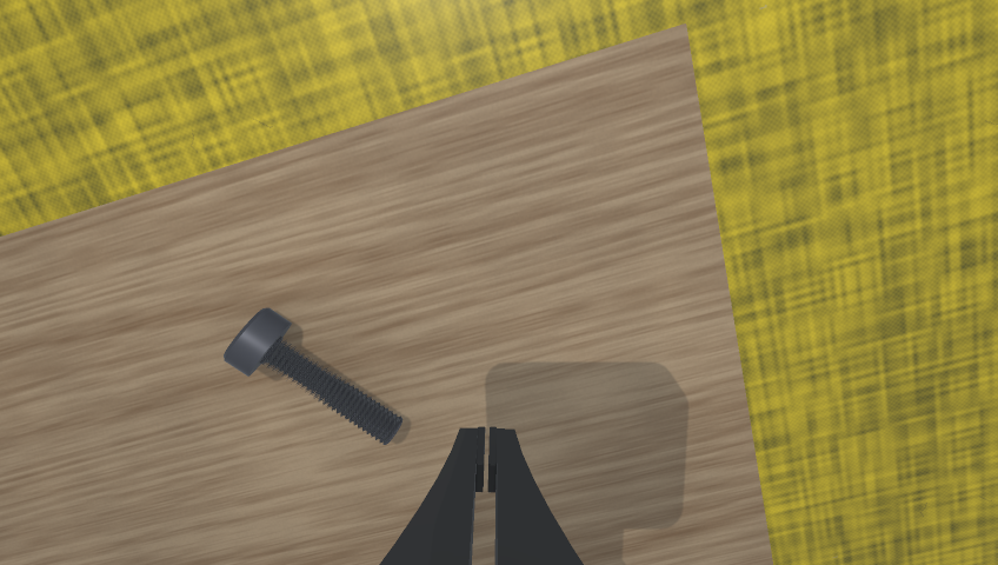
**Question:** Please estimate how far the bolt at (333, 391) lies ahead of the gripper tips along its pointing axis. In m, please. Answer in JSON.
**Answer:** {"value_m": 0.022}

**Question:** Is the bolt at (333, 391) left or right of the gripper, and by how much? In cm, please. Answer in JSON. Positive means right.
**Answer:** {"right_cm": -4.6}

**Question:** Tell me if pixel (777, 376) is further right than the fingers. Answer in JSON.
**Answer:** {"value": true}

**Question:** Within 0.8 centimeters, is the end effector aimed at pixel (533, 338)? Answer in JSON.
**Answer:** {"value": false}

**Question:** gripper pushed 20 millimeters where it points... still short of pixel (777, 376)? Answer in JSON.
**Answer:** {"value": true}

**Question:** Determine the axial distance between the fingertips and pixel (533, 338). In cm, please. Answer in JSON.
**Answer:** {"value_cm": 3.4}

